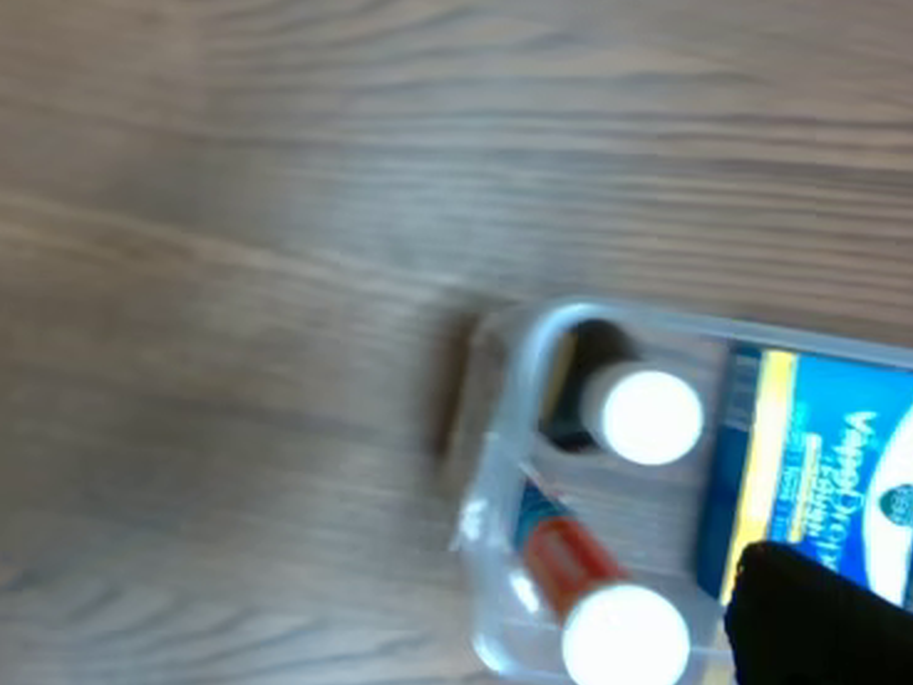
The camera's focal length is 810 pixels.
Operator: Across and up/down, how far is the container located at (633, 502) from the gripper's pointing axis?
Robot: 13.5 cm to the right, 18.2 cm down
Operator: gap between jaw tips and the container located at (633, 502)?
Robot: about 31.6 cm
